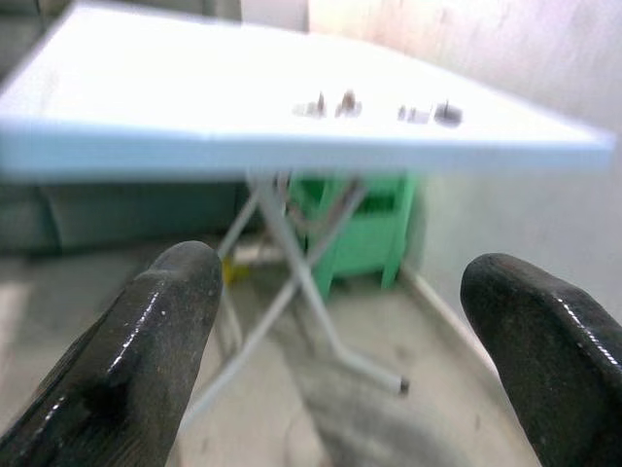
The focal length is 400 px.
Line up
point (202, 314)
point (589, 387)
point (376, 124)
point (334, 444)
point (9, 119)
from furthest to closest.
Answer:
1. point (334, 444)
2. point (376, 124)
3. point (9, 119)
4. point (202, 314)
5. point (589, 387)

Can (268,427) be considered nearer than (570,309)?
No

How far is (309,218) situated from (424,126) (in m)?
0.745

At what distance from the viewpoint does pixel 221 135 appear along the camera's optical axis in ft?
1.249

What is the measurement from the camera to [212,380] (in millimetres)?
986

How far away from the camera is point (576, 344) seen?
0.213ft

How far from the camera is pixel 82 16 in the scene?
806 mm

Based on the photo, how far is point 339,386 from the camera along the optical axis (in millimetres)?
1038

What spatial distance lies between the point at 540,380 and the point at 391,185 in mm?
1163

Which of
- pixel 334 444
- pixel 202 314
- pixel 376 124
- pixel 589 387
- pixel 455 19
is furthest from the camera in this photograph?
pixel 455 19

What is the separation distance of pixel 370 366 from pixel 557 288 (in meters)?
0.996

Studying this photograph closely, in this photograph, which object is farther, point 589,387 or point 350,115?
point 350,115

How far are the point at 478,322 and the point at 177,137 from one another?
0.333 meters

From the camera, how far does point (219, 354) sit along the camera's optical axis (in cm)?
105.3

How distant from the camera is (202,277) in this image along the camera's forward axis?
0.090 meters

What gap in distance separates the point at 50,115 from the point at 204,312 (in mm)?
352

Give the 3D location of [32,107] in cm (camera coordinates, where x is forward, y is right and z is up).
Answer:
(35.5, -25.7, 11.4)

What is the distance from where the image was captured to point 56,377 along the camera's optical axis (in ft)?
0.189

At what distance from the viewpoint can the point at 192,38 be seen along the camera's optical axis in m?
0.800

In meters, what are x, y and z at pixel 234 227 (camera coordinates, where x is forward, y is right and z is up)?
(1.126, -0.231, 0.018)

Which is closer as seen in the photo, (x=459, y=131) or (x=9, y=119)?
(x=9, y=119)

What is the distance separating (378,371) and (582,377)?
3.338 ft

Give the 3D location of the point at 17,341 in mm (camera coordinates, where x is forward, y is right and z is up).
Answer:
(988, -751, -271)
